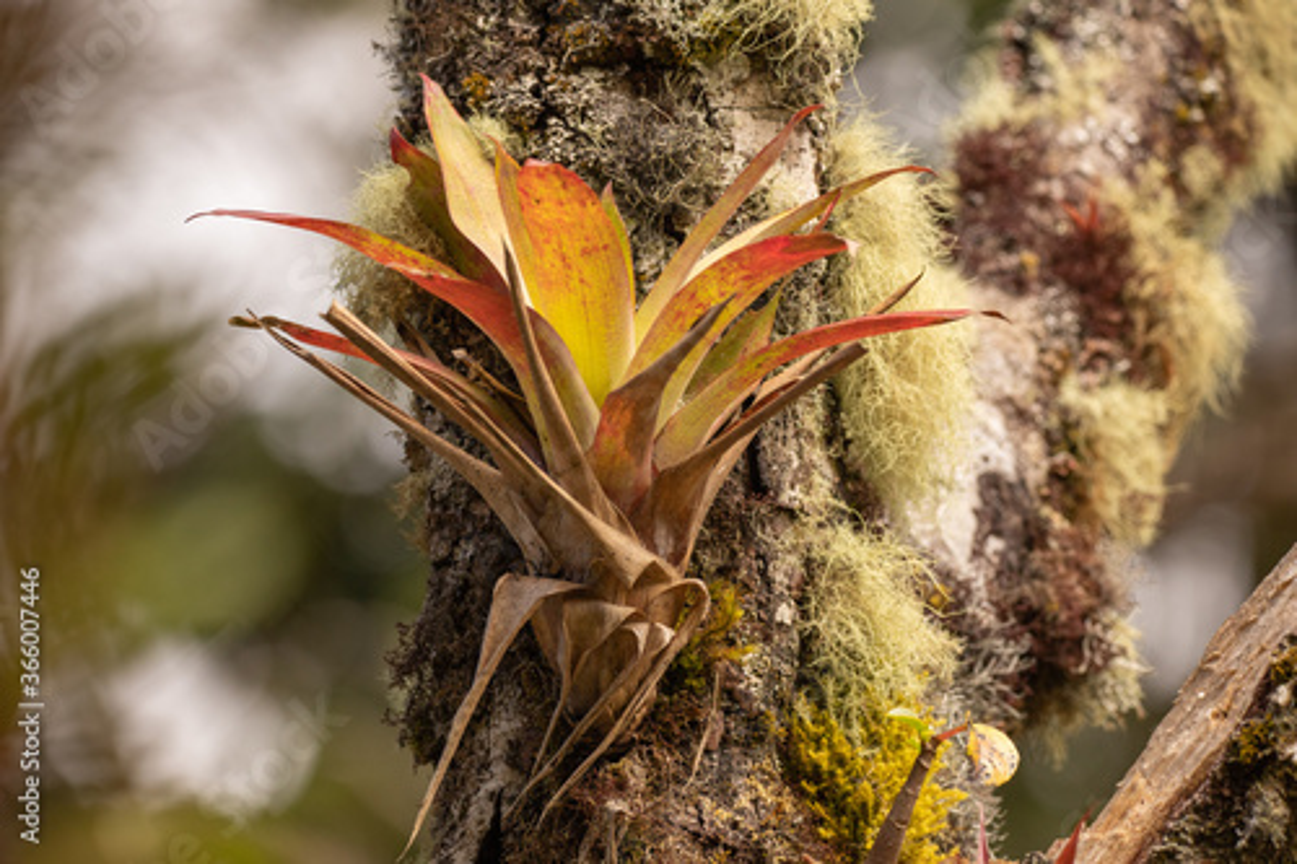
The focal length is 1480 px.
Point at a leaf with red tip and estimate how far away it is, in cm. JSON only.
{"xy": [468, 304], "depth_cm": 82.7}
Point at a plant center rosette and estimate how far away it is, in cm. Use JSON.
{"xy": [592, 398], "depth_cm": 82.9}
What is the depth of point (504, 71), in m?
0.984
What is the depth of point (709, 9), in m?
0.981
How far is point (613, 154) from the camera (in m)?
0.961
